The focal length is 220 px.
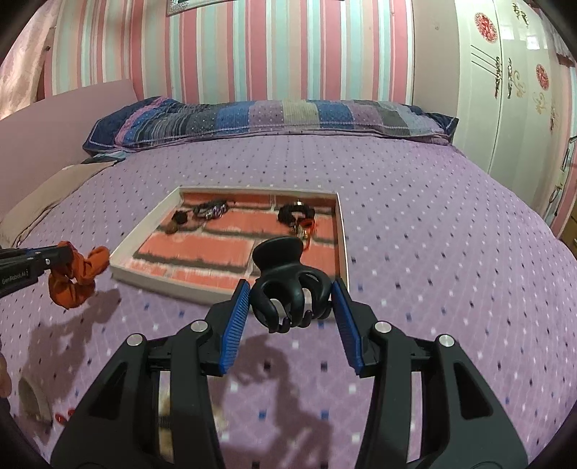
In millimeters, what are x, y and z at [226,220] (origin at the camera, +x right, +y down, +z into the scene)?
(-110, -15, 386)

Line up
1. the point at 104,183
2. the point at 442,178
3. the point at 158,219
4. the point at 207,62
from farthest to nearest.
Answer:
the point at 207,62, the point at 104,183, the point at 442,178, the point at 158,219

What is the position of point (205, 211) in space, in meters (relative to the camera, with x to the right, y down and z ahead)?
(-0.150, -0.033, 0.385)

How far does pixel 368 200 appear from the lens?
0.442 meters

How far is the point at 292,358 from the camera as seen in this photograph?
0.190 metres

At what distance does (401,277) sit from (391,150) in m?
0.679

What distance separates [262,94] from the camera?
1.420 metres

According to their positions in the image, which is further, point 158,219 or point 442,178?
point 442,178

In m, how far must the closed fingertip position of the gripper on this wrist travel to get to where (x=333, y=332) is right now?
0.120

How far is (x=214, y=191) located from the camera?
1.407 feet

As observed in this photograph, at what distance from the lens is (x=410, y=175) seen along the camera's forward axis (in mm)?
561

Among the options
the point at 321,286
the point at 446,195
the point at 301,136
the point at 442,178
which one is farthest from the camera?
the point at 301,136

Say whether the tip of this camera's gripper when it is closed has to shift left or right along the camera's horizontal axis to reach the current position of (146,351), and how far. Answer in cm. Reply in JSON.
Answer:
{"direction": "left", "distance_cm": 4.9}

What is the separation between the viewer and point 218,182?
1.722 ft

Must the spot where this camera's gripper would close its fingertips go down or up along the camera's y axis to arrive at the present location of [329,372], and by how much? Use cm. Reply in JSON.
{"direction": "down", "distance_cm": 9.7}

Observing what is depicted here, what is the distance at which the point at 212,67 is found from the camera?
128.0 cm

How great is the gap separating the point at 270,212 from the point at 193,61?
1662 mm

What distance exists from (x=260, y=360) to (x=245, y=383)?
0.095 ft

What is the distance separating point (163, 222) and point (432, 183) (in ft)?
2.196

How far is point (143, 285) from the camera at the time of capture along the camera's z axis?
24.9cm

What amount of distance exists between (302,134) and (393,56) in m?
1.159

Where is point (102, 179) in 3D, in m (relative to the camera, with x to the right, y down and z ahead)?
(-0.737, -0.198, 0.643)

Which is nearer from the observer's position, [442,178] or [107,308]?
[107,308]

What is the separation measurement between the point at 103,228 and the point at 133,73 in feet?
6.006

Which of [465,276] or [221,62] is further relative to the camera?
[221,62]

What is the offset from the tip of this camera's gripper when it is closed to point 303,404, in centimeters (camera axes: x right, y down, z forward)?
(1.2, 11.5, 2.0)

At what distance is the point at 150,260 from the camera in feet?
0.987
